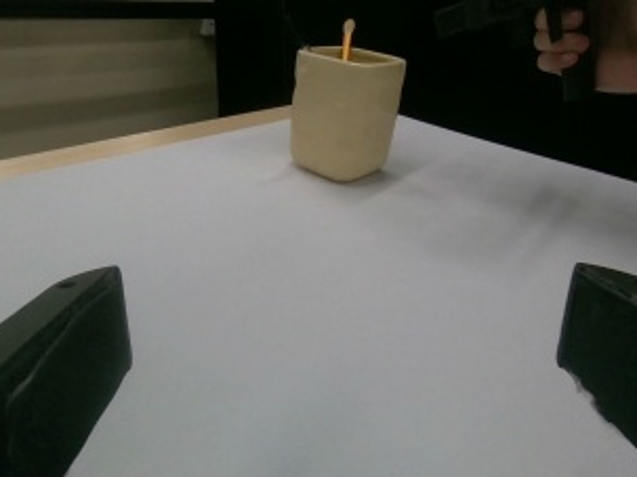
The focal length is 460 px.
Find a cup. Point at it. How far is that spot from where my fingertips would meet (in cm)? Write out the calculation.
Where the fingertips would meet: at (340, 279), depth ~ 11.2 cm
Cup: at (345, 97), depth ~ 39.2 cm
Forward = object depth - fingertip depth = 39.2 - 11.2 = 28.0 cm
Right of the fingertips ~ 3.1 cm
Down from the fingertips ~ -14.0 cm
Straight-line distance = sqrt(forward**2 + right**2 + down**2) = sqrt(28.0**2 + 3.1**2 + (-14.0)**2) = 31.5 cm
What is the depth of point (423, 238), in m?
0.362
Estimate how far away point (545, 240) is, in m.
0.381
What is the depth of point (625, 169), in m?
0.713
